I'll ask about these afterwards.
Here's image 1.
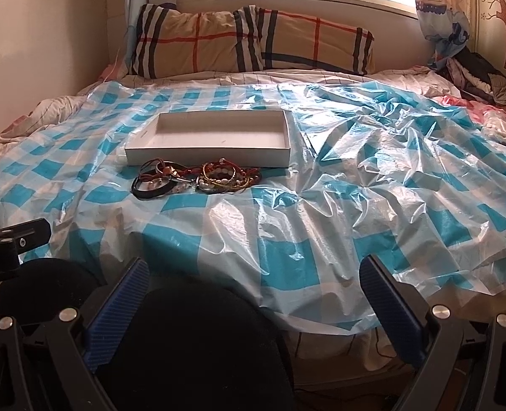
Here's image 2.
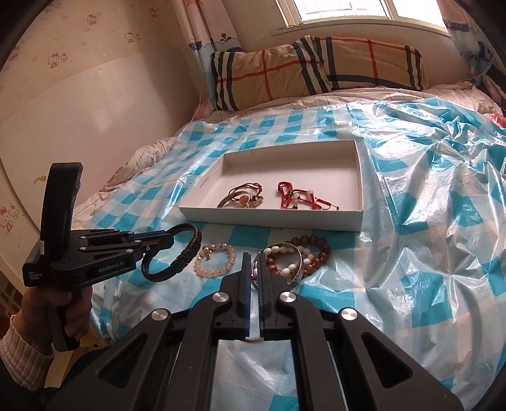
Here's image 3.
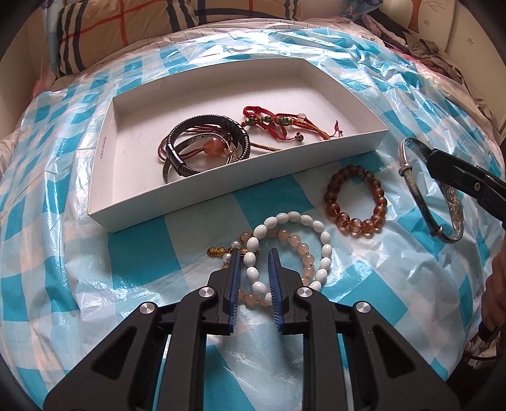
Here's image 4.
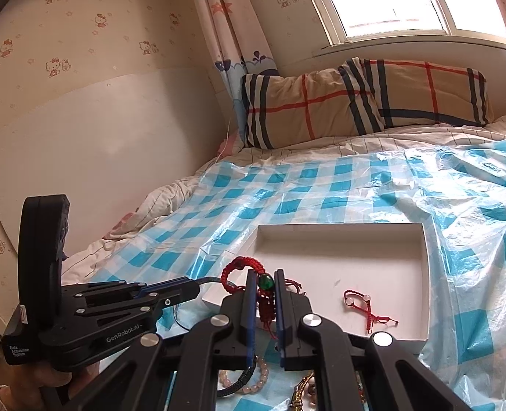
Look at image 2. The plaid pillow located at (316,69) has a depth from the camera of twenty-nine inches.
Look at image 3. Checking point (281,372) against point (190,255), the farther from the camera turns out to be point (190,255).
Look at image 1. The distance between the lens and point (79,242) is nine inches.
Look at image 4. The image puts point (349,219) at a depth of sixteen inches.
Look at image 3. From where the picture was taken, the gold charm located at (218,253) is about five inches away.
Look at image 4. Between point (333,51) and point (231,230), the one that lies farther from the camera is point (333,51).
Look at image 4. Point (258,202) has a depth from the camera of twenty-five inches.
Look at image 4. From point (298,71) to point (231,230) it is thirty-seven inches.
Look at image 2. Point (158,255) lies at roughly eleven inches from the camera.
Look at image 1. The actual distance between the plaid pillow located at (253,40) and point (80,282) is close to forty-seven inches.
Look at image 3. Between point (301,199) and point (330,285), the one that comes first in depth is point (330,285).
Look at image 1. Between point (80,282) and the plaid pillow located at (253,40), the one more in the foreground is point (80,282).
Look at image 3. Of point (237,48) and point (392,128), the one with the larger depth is point (237,48).
